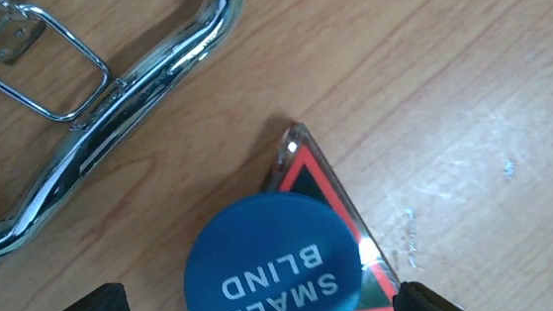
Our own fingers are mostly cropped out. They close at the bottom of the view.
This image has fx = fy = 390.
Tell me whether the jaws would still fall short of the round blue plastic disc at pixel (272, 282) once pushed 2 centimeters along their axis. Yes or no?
No
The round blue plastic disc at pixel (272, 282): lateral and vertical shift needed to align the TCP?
The move is 0.3 centimeters to the right and 0.1 centimeters up.
